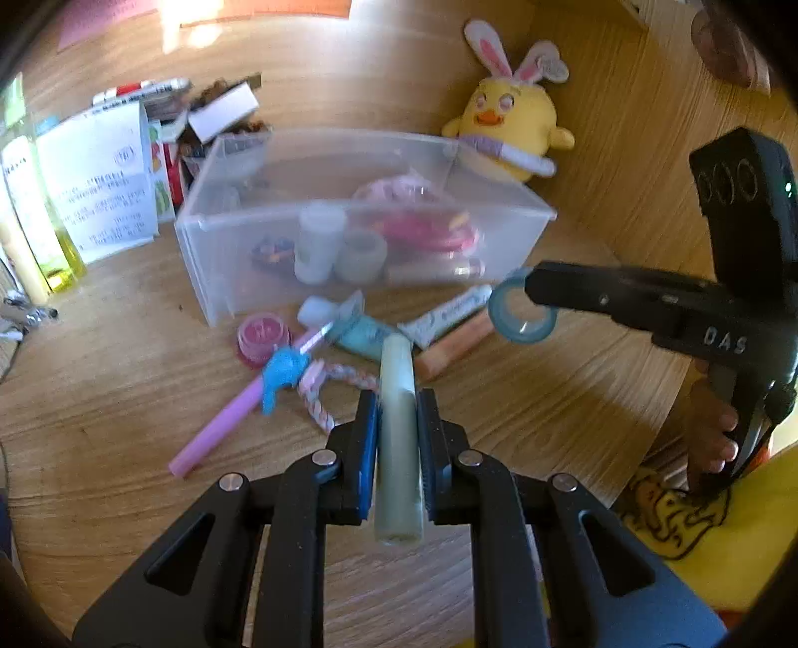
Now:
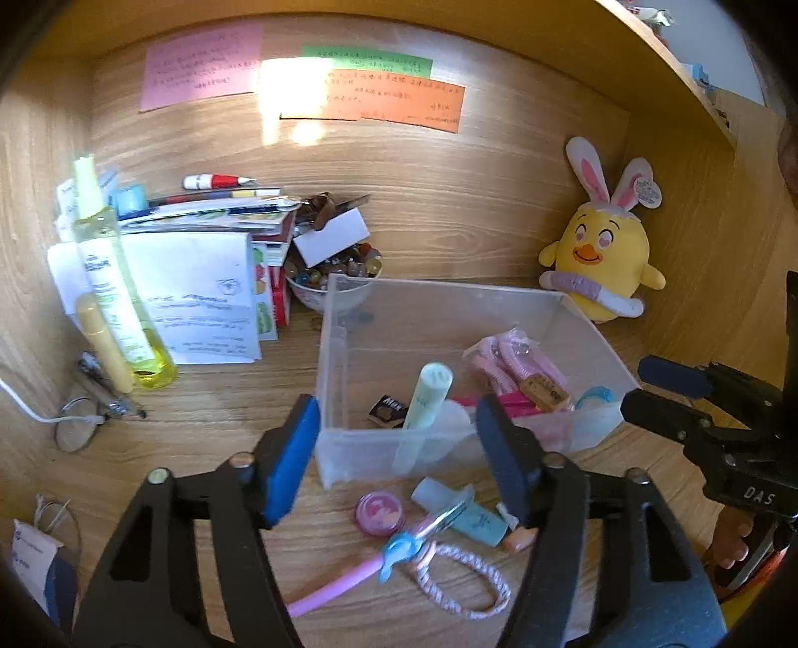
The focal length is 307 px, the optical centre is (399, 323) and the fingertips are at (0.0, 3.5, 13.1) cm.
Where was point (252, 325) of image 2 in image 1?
[149, 200]
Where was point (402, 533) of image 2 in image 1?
[283, 349]
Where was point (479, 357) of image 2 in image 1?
[370, 195]
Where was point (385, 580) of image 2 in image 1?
[270, 411]
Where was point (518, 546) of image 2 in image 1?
[432, 368]
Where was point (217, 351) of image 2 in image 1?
[119, 237]
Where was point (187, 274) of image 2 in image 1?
[88, 156]
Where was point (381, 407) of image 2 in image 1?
[264, 246]
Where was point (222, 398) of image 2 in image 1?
[123, 275]
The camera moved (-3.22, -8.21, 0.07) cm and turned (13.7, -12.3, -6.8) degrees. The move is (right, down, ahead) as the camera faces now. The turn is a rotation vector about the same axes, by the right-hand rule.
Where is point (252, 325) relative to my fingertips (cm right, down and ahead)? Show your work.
In image 1: (149, 200)
Lens distortion: too large to triangulate
Estimated depth: about 24.0 cm
Right of the camera: about -12.5 cm
Down from the camera: about 0.2 cm
Offset = (right, down, depth) - fingertips = (-12.5, 0.2, 24.0) - (0.0, 3.5, 13.1) = (-12.5, -3.3, 10.9) cm
Would the fingertips close on that exact spot? no
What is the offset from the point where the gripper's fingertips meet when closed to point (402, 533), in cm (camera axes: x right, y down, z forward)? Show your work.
In image 1: (283, 349)
Lens distortion: too large to triangulate
Estimated depth: about 15.4 cm
Right of the camera: about 0.2 cm
Down from the camera: about 12.6 cm
Offset = (right, down, depth) - fingertips = (0.2, 12.6, 15.4) - (0.0, 3.5, 13.1) = (0.2, 9.1, 2.3) cm
Would the fingertips close on that exact spot? no
